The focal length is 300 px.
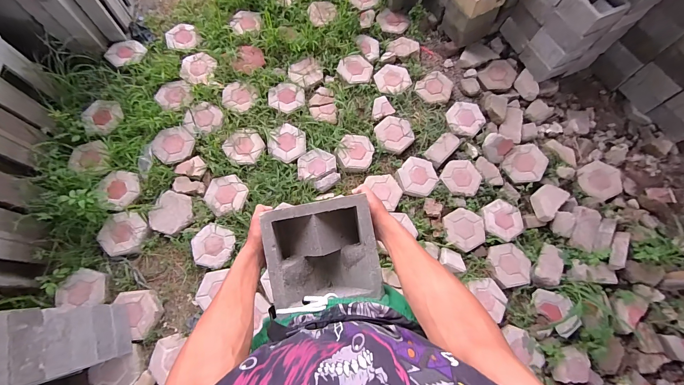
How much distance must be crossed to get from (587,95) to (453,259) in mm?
1234

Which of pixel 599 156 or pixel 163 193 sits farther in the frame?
pixel 599 156

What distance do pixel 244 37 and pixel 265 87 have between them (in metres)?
0.330

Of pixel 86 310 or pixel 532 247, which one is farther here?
pixel 532 247

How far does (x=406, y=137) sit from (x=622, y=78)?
45.63 inches

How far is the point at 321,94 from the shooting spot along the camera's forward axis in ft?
5.326

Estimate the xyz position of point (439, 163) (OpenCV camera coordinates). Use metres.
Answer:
(0.501, -0.149, 1.547)

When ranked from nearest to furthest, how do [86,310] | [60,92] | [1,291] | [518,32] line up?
[86,310] < [1,291] < [60,92] < [518,32]

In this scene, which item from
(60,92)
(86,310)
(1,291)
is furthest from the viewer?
(60,92)

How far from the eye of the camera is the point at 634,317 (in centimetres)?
138.5

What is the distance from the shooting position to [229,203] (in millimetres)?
1422

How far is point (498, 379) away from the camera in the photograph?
281mm

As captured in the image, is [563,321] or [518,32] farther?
[518,32]

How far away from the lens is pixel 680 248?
1389 mm

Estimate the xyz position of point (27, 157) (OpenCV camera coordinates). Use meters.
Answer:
(-1.306, -0.145, 1.228)

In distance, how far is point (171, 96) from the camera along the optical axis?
5.053 ft

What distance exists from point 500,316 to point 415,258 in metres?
1.149

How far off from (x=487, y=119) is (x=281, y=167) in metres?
1.123

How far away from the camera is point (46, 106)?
4.471 feet

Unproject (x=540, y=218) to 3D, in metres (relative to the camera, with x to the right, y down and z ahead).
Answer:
(0.962, 0.126, 1.460)

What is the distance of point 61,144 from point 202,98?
655 millimetres

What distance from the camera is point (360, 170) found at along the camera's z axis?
59.93 inches

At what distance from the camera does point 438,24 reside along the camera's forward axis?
1.746 meters
